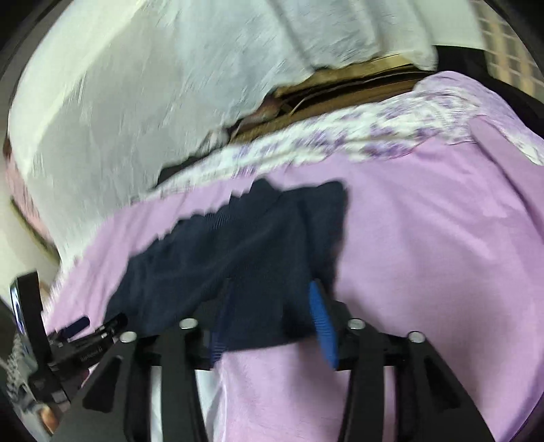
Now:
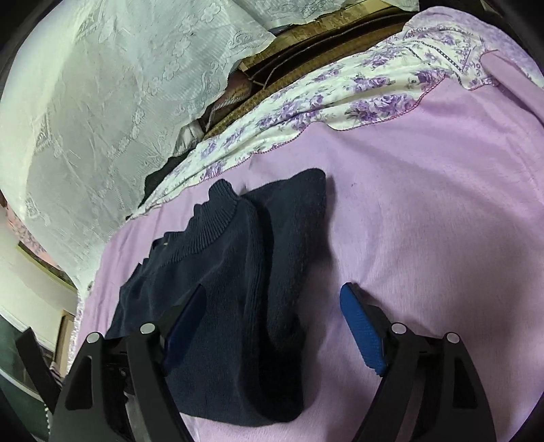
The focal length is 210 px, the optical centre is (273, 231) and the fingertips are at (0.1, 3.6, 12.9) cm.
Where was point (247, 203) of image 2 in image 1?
[285, 198]
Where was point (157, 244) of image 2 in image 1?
[182, 223]
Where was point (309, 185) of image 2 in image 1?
[333, 194]
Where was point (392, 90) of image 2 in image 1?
[396, 139]
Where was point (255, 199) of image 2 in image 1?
[290, 197]
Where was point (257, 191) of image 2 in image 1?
[291, 192]
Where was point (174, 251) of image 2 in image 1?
[204, 228]
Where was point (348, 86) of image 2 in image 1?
[366, 130]
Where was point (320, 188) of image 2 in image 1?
[341, 198]
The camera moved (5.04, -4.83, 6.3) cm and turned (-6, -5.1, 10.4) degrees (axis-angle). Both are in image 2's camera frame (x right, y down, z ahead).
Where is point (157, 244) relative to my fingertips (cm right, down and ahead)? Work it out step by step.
Match in image 1: (182, 223)
Lens distortion: too large to triangulate
Depth ≈ 29.0 cm
Right of the camera ≈ -18.1 cm
Down from the camera ≈ 2.1 cm
Offset = (right, down, depth) - fingertips = (-18.1, 2.1, 29.0) - (0.1, 3.6, 12.9) = (-18.2, -1.5, 16.1) cm
Would the fingertips close on that exact spot? no
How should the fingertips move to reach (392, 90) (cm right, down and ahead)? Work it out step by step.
Match in image 1: (396, 139)
Lens distortion: too large to triangulate
Depth ≈ 14.4 cm
Right of the camera ≈ 11.4 cm
Down from the camera ≈ -13.6 cm
Offset = (right, down, depth) - fingertips = (11.4, -13.6, 14.4) - (0.1, 3.6, 12.9) = (11.3, -17.2, 1.5) cm
Would the fingertips close on that exact spot? no
